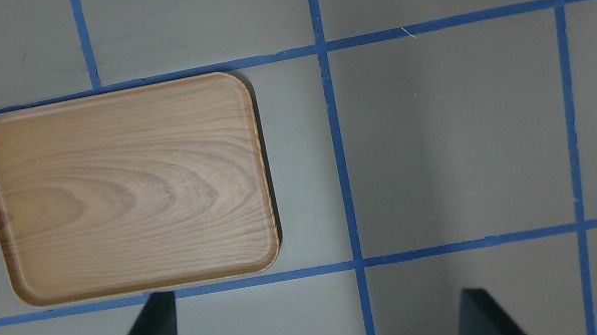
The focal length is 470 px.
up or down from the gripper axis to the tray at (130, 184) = down
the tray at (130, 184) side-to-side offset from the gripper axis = 17.8 cm to the left
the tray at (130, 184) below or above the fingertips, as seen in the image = above
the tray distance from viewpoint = 51.4 cm
